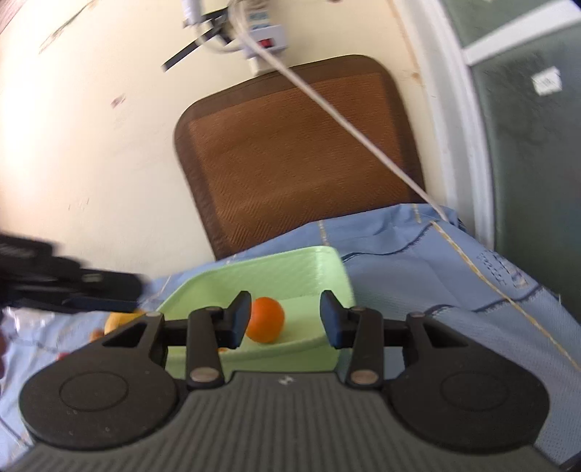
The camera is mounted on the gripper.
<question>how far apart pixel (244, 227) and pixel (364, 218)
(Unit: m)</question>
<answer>0.198 m</answer>
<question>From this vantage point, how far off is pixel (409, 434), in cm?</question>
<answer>3.6 cm</answer>
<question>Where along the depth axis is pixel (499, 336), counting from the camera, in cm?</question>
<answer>13.7 cm</answer>
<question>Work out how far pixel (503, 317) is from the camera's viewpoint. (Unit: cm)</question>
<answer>15.0 cm</answer>
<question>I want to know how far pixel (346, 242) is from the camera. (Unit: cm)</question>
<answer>40.7 cm</answer>
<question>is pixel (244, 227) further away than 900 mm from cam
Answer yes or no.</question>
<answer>no</answer>
